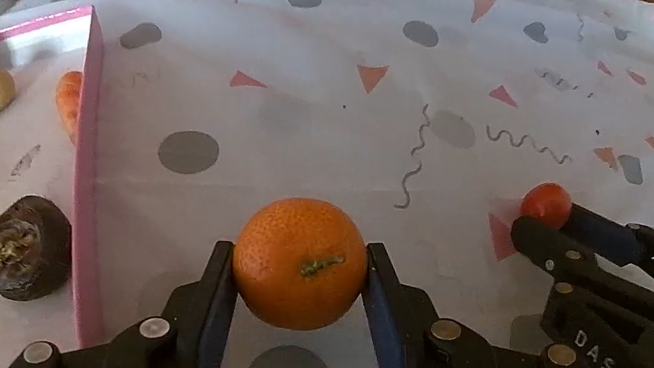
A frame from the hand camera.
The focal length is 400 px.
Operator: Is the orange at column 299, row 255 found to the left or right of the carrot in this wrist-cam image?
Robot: Right
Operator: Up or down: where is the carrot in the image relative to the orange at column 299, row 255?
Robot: Up
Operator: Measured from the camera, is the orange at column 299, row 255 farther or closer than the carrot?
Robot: Closer
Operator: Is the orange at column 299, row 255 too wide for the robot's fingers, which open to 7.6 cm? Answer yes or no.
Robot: No
